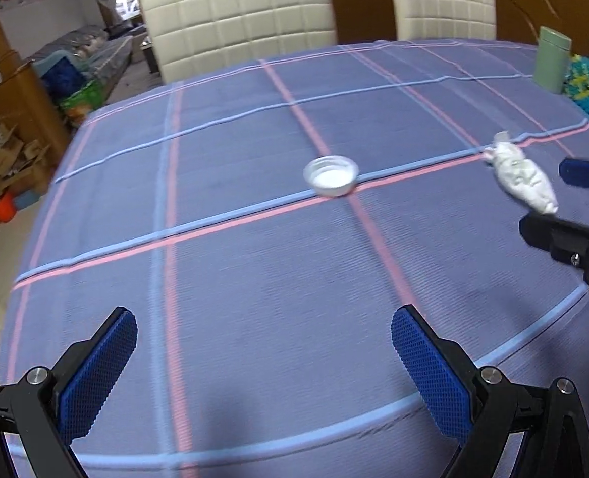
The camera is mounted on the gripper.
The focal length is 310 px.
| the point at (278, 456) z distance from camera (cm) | 13.2 |
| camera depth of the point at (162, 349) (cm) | 17.5 |
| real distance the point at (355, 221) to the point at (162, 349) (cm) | 16.0 |
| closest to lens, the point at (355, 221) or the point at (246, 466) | point at (246, 466) |
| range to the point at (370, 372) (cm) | 15.7 |
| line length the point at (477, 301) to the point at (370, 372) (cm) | 8.4 |
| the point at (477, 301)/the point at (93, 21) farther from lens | point at (93, 21) |
